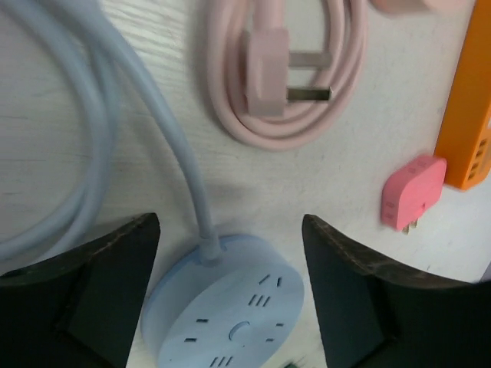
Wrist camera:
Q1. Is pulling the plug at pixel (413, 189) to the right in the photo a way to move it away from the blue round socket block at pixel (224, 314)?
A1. yes

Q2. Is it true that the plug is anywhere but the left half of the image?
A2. yes

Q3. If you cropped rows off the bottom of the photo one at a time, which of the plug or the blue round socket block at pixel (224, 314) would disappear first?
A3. the blue round socket block

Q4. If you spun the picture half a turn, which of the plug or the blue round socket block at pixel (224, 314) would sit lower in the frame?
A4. the plug

